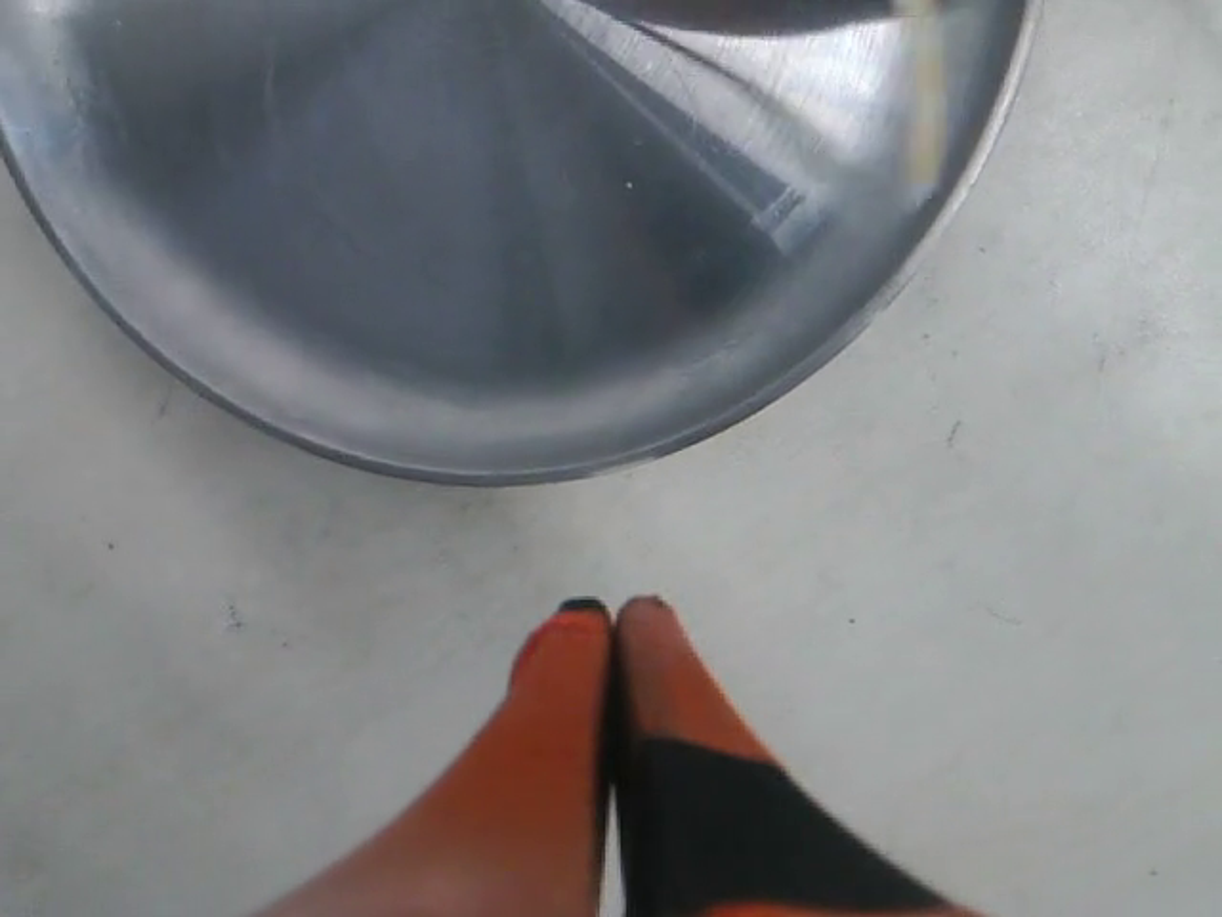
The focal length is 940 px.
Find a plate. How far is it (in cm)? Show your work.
Location: (480, 409)
Edge pixels: (52, 242), (925, 242)
Size in the image = 925 − 52 = 873 px
True size ≈ 22.5 cm
Distance from the camera = focal length × true size / size in the image = 940 × 22.5 / 873 = 24.2 cm
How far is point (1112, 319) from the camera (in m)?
0.24
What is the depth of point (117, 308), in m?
0.25
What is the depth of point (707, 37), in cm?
23.7
